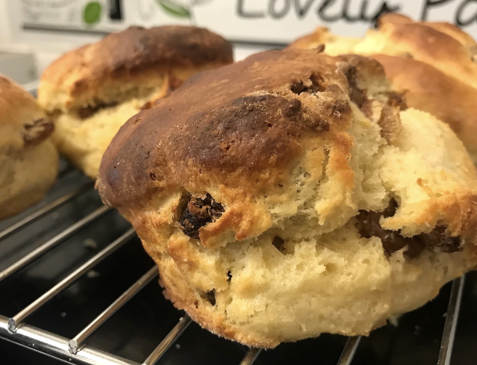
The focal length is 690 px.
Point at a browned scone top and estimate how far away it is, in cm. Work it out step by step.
Pixel: (225, 126)
Opposite edges: (99, 178), (346, 79)
Size in the image = sqrt((346 - 99)^2 + (178 - 79)^2) = 266 px
Physical size: about 6.1 cm
Depth = focal length * physical size / size in the image = 690 * 6.1 / 266 = 15.8 cm
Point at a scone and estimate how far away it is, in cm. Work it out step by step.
Pixel: (119, 83)
Opposite edges: (55, 121), (210, 31)
Size in the image = sqrt((210 - 55)^2 + (121 - 31)^2) = 179 px
Physical size: about 5.6 cm
Depth = focal length * physical size / size in the image = 690 * 5.6 / 179 = 21.6 cm
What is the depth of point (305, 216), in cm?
15.5
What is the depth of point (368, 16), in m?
0.28
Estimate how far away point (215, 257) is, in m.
0.16
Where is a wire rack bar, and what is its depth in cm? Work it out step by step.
Pixel: (69, 279)
Opposite edges: (8, 326), (134, 231)
Size in the image = sqrt((134 - 8)^2 + (326 - 231)^2) = 158 px
Physical size: about 4.1 cm
Depth = focal length * physical size / size in the image = 690 * 4.1 / 158 = 17.9 cm
